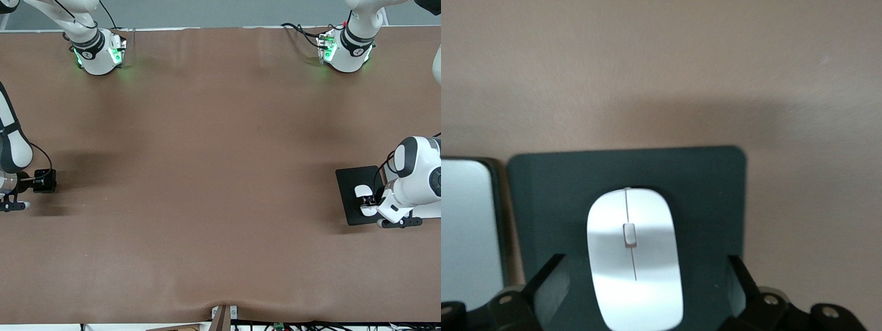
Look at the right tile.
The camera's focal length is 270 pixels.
What left/right and up/down correction puts the white flat board at (465, 221) dead ahead of the jaws?
Answer: The move is 11.7 centimeters to the left and 2.8 centimeters up.
How long is a straight line from the fingertips to the white oval mouse at (635, 258)?
Answer: 1.4 centimeters.
How much farther forward along the gripper's pointing direction is the white flat board at (465, 221) than the fingertips?
Answer: Estimated 0.8 centimeters.
